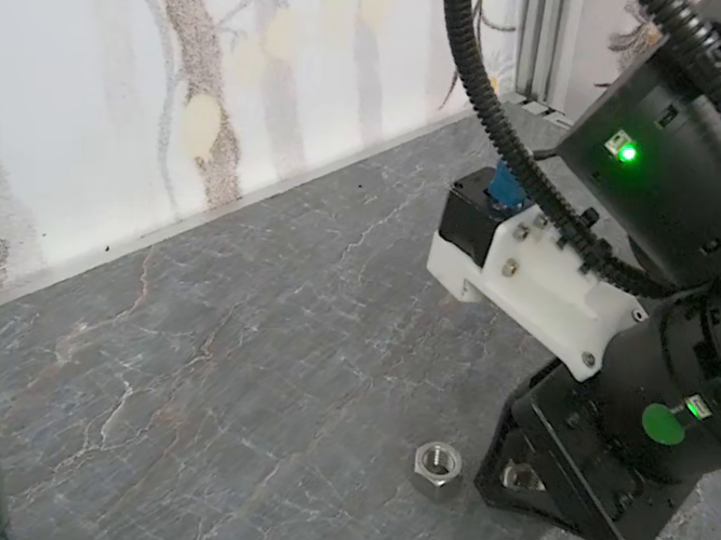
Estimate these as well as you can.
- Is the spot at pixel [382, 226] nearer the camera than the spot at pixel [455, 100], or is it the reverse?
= spot at pixel [382, 226]
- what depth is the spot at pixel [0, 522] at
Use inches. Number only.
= 11.4
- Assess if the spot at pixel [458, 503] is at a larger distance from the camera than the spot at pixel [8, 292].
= no
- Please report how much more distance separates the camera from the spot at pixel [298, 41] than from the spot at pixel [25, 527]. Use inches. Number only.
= 9.3
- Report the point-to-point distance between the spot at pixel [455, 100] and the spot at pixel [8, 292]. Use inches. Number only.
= 17.2
